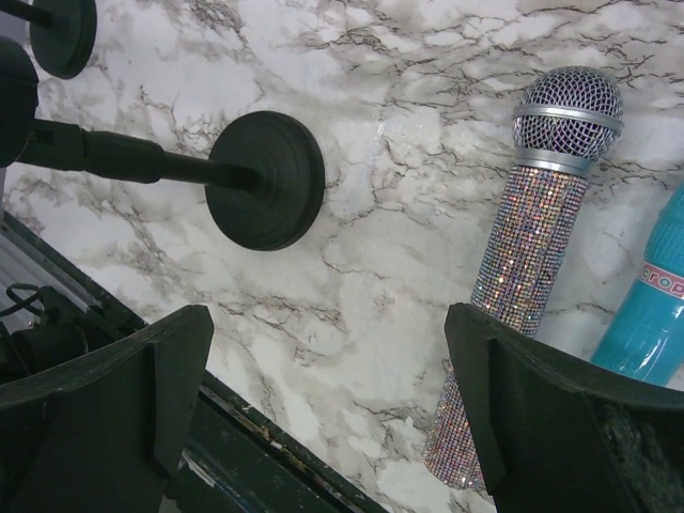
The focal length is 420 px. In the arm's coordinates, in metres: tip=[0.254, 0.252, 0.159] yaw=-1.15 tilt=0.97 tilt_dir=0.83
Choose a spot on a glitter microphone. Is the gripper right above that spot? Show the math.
Glitter microphone: pixel (569, 114)
Spot straight below the gripper: (446, 284)
Gap right in the image ≈ 0.074 m
Gap up in the image ≈ 0.083 m
Image right, in the arm's axes = (cos(yaw), sin(yaw)) = (cos(-1.15), sin(-1.15)) = (0.408, -0.913)
Image up, in the arm's axes = (-sin(yaw), cos(yaw)) = (0.913, 0.408)
Move = gap right × image right + gap up × image up = 0.074 × (0.408, -0.913) + 0.083 × (0.913, 0.408) = (0.106, -0.034) m
Goal = tip + move = (0.254, 0.252) + (0.106, -0.034) = (0.360, 0.218) m
Distance to move = √(0.106² + (-0.034)²) = 0.111 m
Lined up (within 0.02 m)? 0.111 ≥ 0.02, so no
